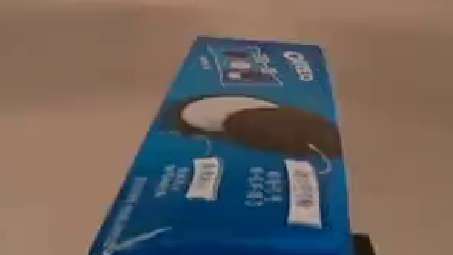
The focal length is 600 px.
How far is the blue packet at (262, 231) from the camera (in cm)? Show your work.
Physical span ≈ 4.9 cm
Endpoints: (100, 231), (350, 231)
Apparent span = 350 - 100 = 250 px
Distance = focal length · physical span / apparent span = 600 · 4.9 / 250 = 11.8 cm
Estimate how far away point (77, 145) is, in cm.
43.5
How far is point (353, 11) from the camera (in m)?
0.415
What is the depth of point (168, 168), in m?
0.138
